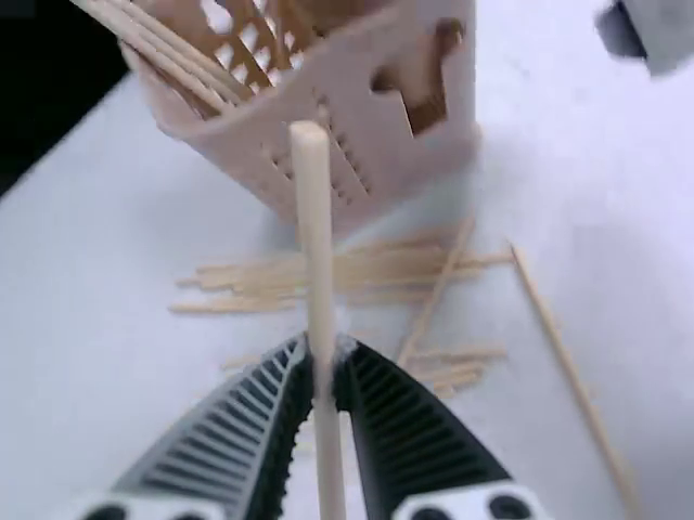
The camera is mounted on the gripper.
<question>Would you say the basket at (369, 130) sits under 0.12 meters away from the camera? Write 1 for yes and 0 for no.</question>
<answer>0</answer>
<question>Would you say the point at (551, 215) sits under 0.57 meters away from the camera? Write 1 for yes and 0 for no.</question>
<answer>1</answer>
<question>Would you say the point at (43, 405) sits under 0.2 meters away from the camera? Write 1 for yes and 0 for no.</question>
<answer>0</answer>
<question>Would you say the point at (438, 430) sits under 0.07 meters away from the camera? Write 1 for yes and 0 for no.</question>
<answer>0</answer>
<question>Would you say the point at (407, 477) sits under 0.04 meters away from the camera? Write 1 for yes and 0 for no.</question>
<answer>0</answer>
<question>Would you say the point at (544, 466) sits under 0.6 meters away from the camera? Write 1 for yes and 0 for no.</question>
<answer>1</answer>
